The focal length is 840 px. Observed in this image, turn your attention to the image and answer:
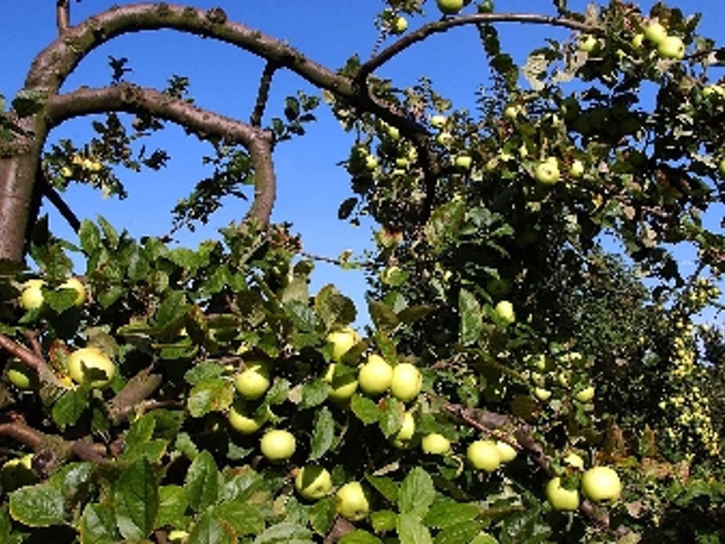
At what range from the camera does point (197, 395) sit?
1.49 metres

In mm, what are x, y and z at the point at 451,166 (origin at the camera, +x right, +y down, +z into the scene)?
(343, -406, 3199)

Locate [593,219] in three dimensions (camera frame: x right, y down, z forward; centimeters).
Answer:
(77, -17, 275)

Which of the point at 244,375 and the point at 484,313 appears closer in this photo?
the point at 244,375

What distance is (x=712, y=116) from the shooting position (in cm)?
277

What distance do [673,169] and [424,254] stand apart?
36.5 inches

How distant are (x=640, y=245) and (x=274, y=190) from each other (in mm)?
1296

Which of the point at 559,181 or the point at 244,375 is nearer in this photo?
the point at 244,375

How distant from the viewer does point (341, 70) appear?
2.79 meters

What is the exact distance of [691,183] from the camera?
2.87 meters

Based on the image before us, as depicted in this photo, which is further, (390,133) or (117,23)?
(390,133)

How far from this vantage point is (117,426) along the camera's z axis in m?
1.54

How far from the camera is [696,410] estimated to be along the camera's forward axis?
8.95 metres

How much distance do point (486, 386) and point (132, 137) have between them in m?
2.13

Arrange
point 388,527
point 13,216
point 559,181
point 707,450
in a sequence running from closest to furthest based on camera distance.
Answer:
point 388,527
point 13,216
point 559,181
point 707,450

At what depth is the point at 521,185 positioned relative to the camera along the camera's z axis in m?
2.74

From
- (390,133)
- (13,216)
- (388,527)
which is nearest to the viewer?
(388,527)

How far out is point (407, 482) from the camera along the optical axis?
1.42m

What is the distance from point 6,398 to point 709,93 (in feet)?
7.39

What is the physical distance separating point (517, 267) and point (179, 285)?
1.36m

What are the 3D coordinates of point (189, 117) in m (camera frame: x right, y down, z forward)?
(-0.51, -0.46, 2.49)

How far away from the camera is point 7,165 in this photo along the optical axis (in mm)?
2053
